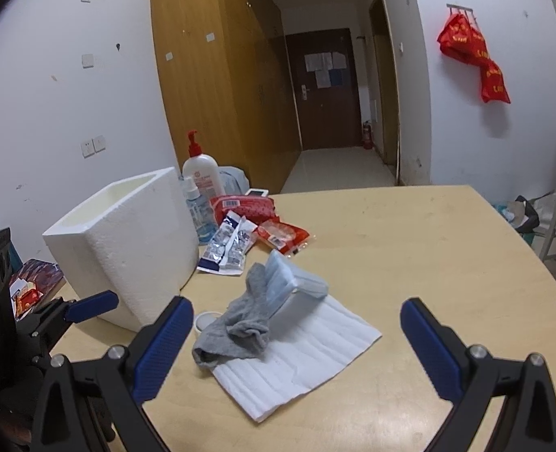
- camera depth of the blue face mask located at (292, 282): 9 inches
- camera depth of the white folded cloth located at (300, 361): 8 inches
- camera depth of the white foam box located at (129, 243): 10 inches
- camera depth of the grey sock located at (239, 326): 8 inches
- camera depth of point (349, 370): 8 inches
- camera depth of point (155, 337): 3 inches
